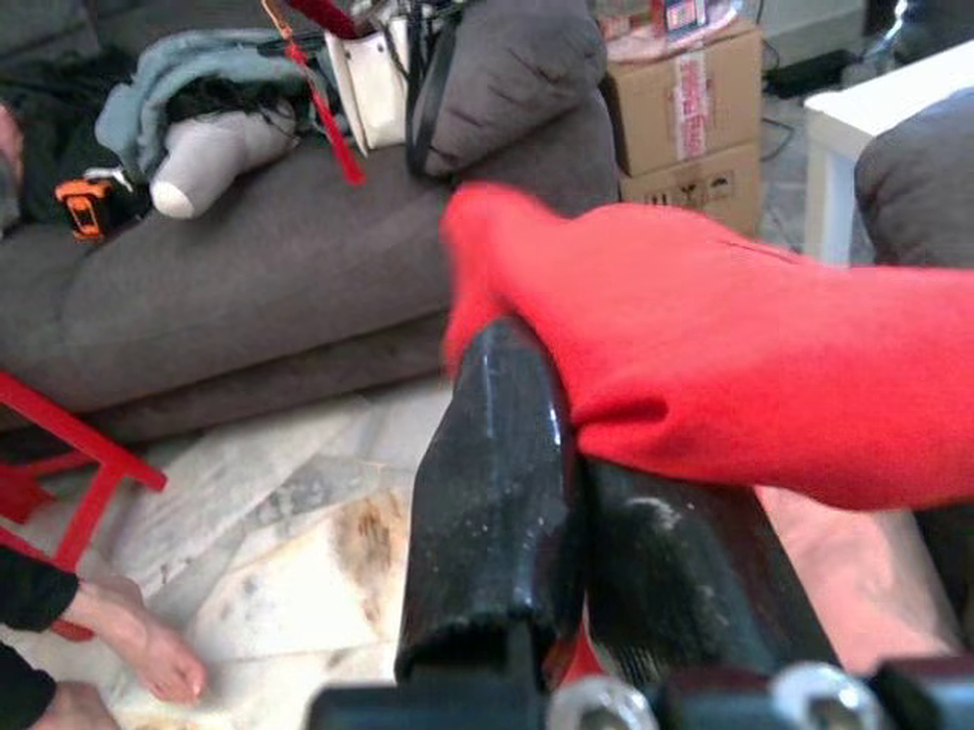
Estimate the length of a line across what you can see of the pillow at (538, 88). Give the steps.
Physical size ≈ 18.7 cm
Edge pixels: (443, 88), (592, 88)
Size in the image = 592 - 443 = 149 px
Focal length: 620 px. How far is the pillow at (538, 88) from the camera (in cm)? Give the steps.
Distance = focal length * physical size / size in the image = 620 * 18.7 / 149 = 77.8 cm
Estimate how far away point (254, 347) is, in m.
1.003
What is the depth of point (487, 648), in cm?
6.2
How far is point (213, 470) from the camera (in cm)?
121.0
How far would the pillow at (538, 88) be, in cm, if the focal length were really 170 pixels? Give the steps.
Distance = focal length * physical size / size in the image = 170 * 18.7 / 149 = 21.3 cm
